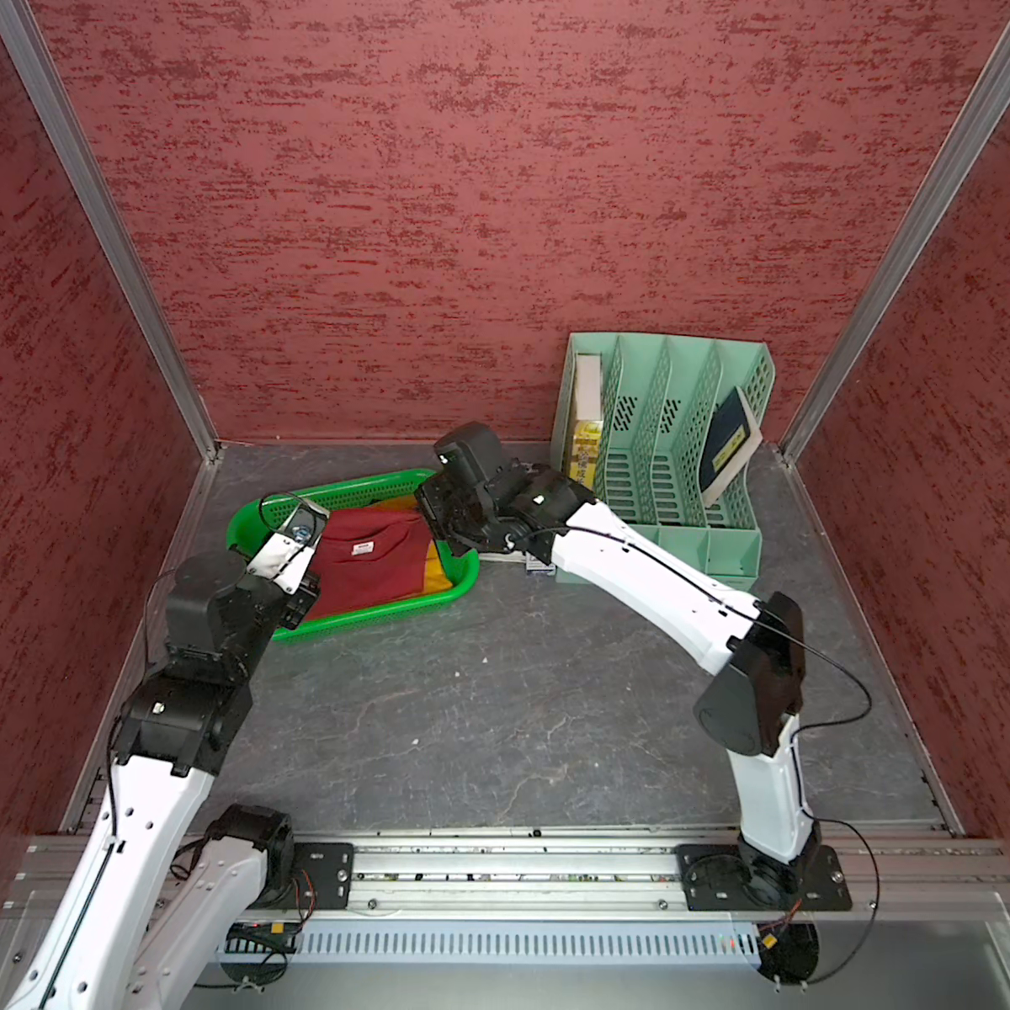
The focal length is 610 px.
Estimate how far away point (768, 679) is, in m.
0.491
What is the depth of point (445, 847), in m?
0.790
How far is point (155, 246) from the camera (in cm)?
94.9
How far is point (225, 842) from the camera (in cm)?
64.0
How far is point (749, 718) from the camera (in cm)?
49.7
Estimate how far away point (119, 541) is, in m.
0.958
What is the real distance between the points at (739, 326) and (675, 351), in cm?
12.8
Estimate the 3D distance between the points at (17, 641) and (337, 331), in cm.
65.3
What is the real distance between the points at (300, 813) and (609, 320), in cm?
89.0
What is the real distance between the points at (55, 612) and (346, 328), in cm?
61.4
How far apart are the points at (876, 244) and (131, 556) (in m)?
1.289
